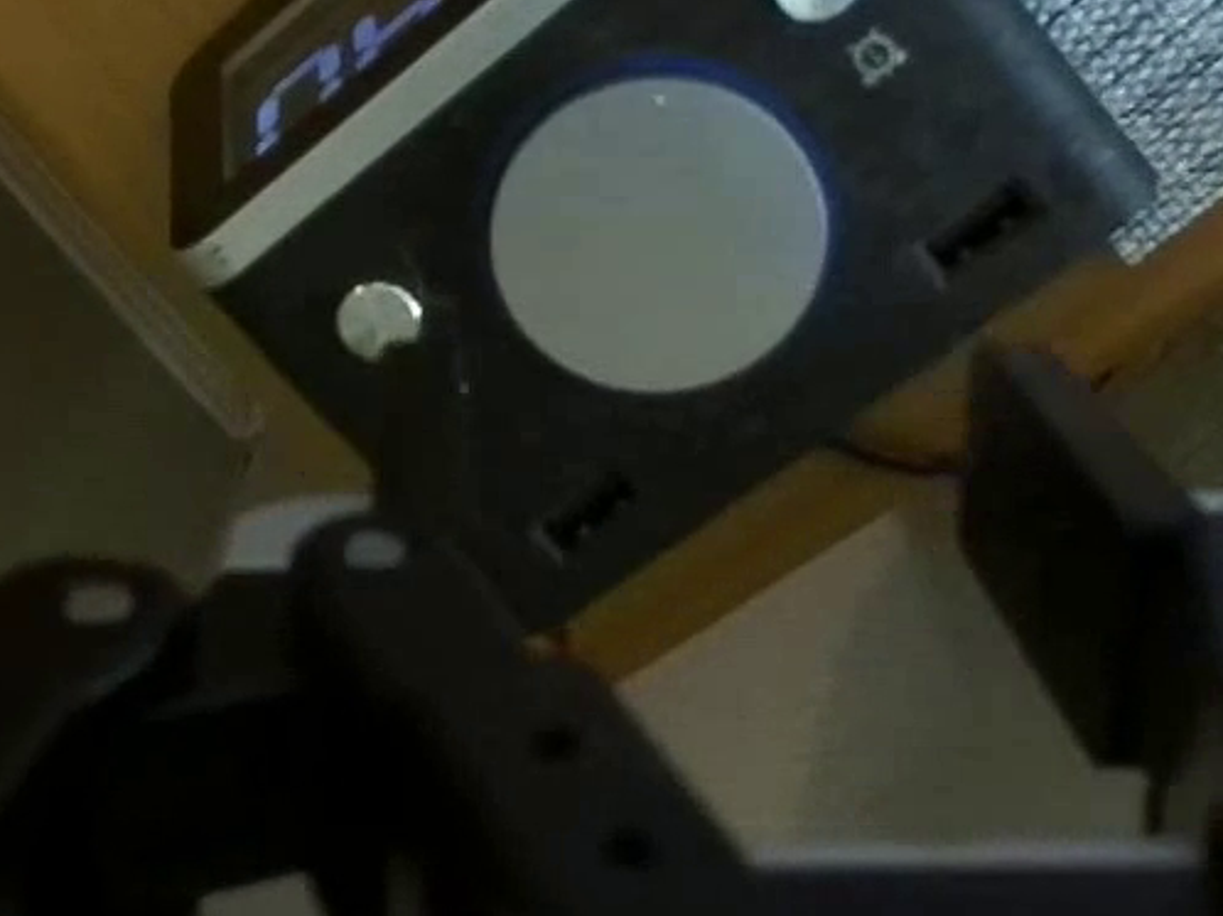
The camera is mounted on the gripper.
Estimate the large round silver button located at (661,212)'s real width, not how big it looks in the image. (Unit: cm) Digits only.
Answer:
3.9
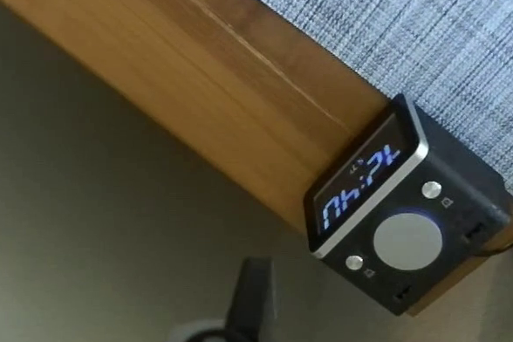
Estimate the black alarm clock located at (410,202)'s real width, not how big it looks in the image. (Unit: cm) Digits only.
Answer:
10.0
